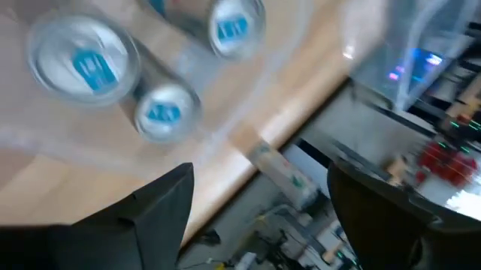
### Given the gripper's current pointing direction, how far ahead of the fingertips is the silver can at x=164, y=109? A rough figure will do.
The fingertips would come level with the silver can at x=164, y=109 after a forward move of 0.07m.

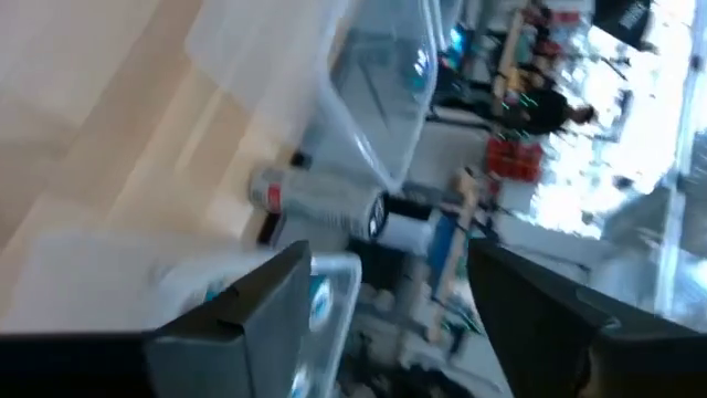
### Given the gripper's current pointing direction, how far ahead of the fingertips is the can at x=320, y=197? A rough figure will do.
The fingertips would come level with the can at x=320, y=197 after a forward move of 0.24m.

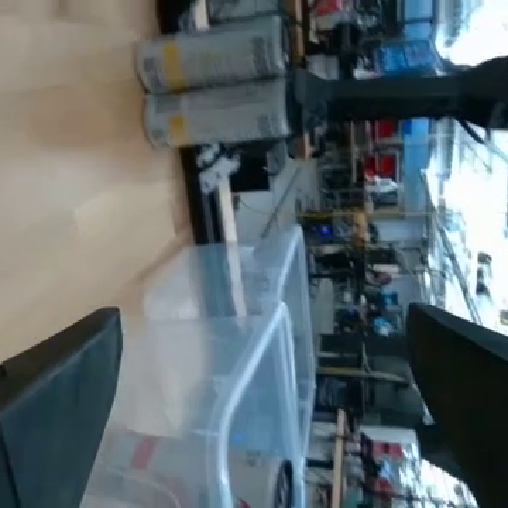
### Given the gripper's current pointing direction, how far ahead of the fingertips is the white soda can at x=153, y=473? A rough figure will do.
The fingertips would come level with the white soda can at x=153, y=473 after a forward move of 0.13m.

